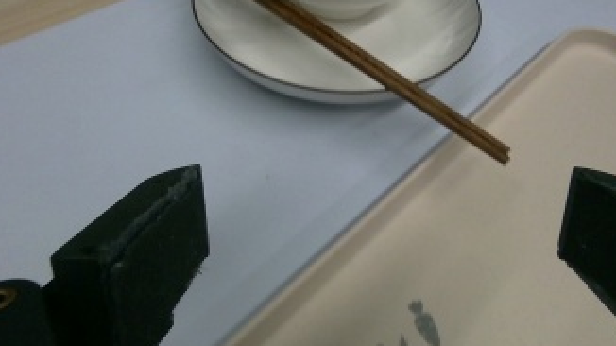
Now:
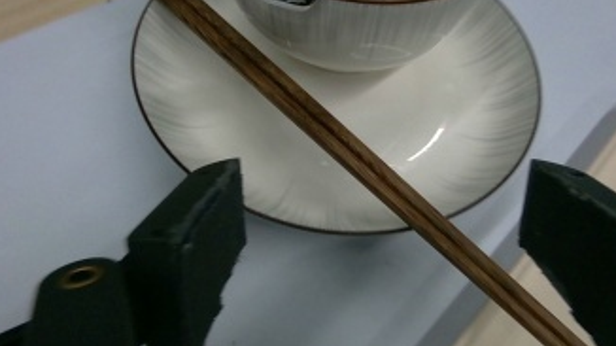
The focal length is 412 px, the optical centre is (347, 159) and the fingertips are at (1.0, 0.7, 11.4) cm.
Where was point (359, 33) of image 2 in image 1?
out of view
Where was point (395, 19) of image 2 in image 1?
out of view
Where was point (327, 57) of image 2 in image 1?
out of view
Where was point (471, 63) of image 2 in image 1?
[434, 13]
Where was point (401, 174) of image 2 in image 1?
[379, 59]
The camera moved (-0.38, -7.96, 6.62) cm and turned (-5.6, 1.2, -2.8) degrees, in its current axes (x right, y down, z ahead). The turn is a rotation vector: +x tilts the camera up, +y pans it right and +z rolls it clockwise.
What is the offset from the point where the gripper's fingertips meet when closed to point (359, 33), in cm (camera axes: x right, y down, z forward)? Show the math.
Same point in image 1: out of view, so can't triangulate
Estimated depth ~ 14.8 cm
Right of the camera = (x - centre x) * depth / focal length = (359 - 347) * 14.8 / 412 = 0.4 cm
Down from the camera = (y - centre y) * depth / focal length = (33 - 159) * 14.8 / 412 = -4.5 cm
From the fingertips = (right, down, depth) - fingertips = (0.4, -4.5, 14.8) - (1.0, 0.7, 11.4) = (-0.6, -5.2, 3.4) cm
Is that point where the fingertips would close? no
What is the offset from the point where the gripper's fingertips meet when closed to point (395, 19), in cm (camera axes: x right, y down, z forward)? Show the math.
Same point in image 1: out of view, so can't triangulate
Estimated depth ~ 14.3 cm
Right of the camera = (x - centre x) * depth / focal length = (395 - 347) * 14.3 / 412 = 1.7 cm
Down from the camera = (y - centre y) * depth / focal length = (19 - 159) * 14.3 / 412 = -4.9 cm
From the fingertips = (right, down, depth) - fingertips = (1.7, -4.9, 14.3) - (1.0, 0.7, 11.4) = (0.7, -5.6, 2.9) cm
Is that point where the fingertips would close? no
